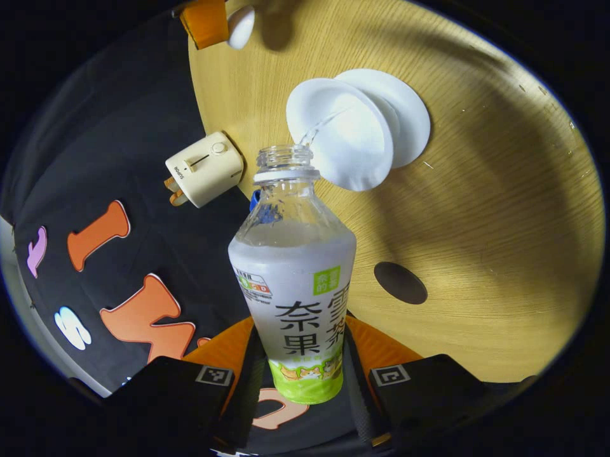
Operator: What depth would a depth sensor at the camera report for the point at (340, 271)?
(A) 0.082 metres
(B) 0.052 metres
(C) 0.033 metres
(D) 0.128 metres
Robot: A
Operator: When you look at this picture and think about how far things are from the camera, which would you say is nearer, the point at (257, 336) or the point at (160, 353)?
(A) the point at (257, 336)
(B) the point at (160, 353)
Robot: A
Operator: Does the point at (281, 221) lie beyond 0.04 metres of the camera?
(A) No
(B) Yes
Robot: B
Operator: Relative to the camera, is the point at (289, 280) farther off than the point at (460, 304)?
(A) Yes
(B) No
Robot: B
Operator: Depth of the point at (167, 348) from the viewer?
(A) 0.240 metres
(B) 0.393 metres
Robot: B
